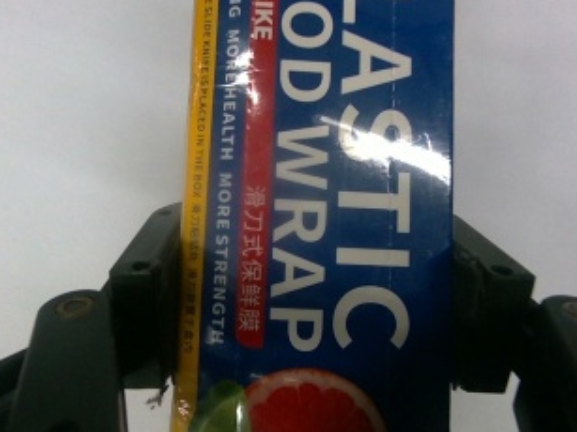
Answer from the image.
* **range to the spot at (457, 301):** 2.9 in
* **depth to the spot at (153, 254):** 2.7 in
* **distance from camera to the spot at (374, 246):** 2.9 in
* **the spot at (303, 421) distance from the spot at (506, 367):** 1.4 in
* **camera range to the spot at (303, 421):** 2.7 in
* **the spot at (506, 367) camera range:** 2.9 in
* **depth at the spot at (435, 372):** 2.8 in
* **the spot at (314, 246) z distance from camera:** 2.8 in
